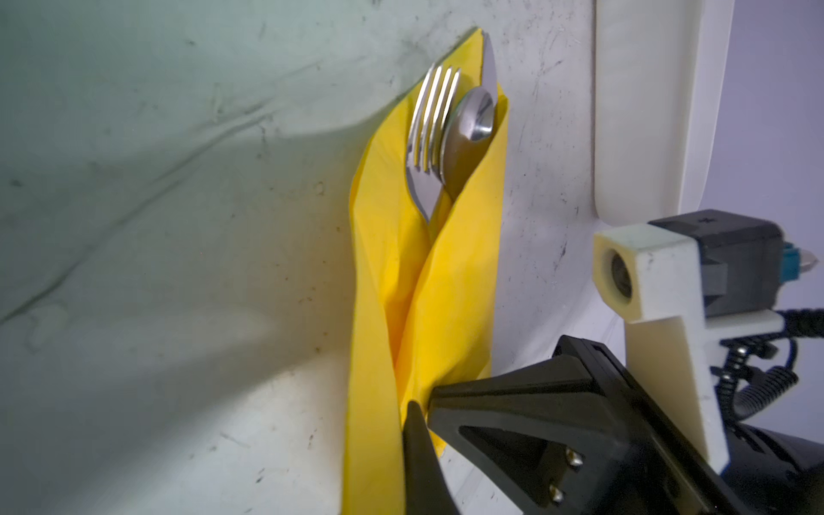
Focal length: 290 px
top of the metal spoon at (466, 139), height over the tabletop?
1.5 centimetres
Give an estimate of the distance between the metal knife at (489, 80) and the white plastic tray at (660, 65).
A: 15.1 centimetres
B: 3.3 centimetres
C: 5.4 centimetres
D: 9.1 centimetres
A
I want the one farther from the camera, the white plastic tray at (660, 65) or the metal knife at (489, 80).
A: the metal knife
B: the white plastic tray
B
